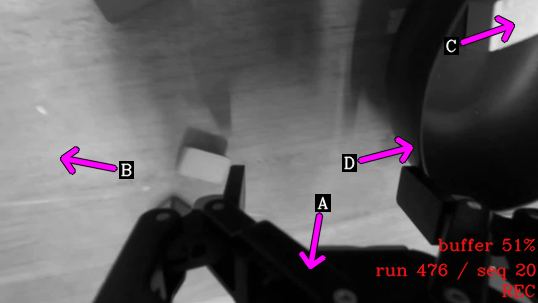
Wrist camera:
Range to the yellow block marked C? 0.156 meters
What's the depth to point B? 0.190 meters
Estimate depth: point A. 0.077 meters
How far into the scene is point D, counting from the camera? 0.154 meters
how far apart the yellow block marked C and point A 0.165 meters
